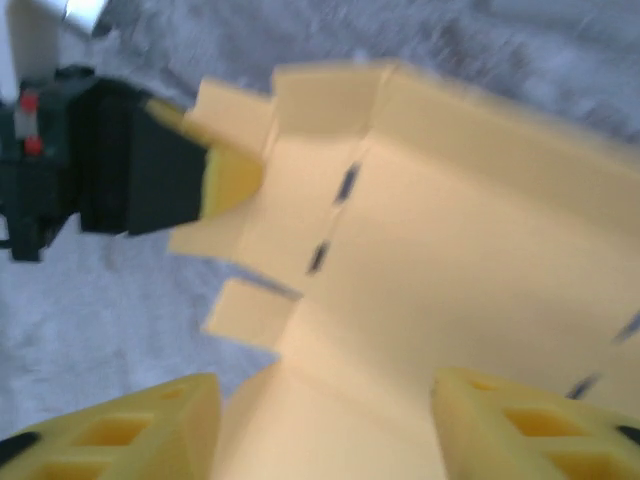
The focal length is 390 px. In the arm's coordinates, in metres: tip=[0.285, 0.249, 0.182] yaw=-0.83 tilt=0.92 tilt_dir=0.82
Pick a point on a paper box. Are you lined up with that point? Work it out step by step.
Paper box: at (445, 225)
Where the gripper would land, going straight down: (352, 415)
Offset right in the picture: about 0.045 m
Offset up in the picture: about 0.067 m
Picture right, in the arm's axes = (cos(yaw), sin(yaw)) = (cos(-0.83), sin(-0.83)) = (0.675, -0.738)
Picture up, in the arm's axes = (-sin(yaw), cos(yaw)) = (0.738, 0.675)
Move = offset right * picture right + offset up * picture up = 0.045 * (0.675, -0.738) + 0.067 * (0.738, 0.675) = (0.080, 0.012) m
New position = tip + move = (0.285, 0.249) + (0.080, 0.012) = (0.365, 0.261) m
Distance to move = sqrt(0.080^2 + 0.012^2) = 0.081 m
Lined up (within 0.02 m)? 0.081 >= 0.02, so no
